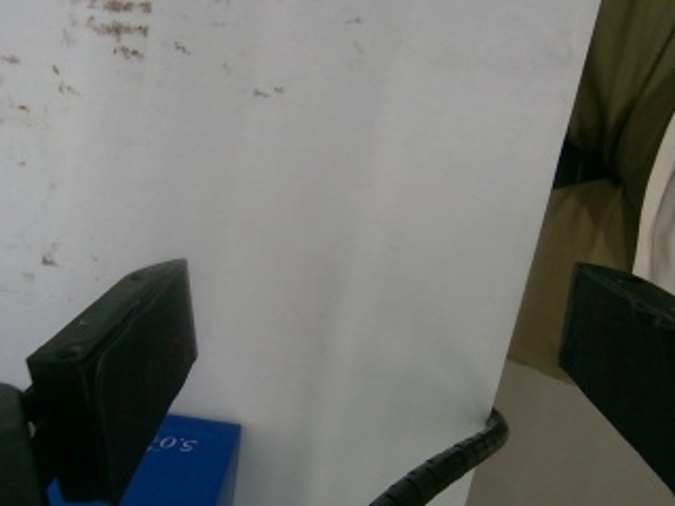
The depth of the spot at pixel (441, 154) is 10 inches.
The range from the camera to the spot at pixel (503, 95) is 9 inches.
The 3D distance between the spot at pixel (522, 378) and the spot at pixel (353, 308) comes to 25 inches.
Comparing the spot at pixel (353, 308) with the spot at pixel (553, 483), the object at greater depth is the spot at pixel (553, 483).
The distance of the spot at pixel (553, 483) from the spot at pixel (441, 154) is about 32 inches.
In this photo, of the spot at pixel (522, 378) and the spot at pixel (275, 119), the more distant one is the spot at pixel (522, 378).
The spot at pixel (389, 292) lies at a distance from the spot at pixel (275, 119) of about 4 inches.
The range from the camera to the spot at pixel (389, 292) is 10 inches.
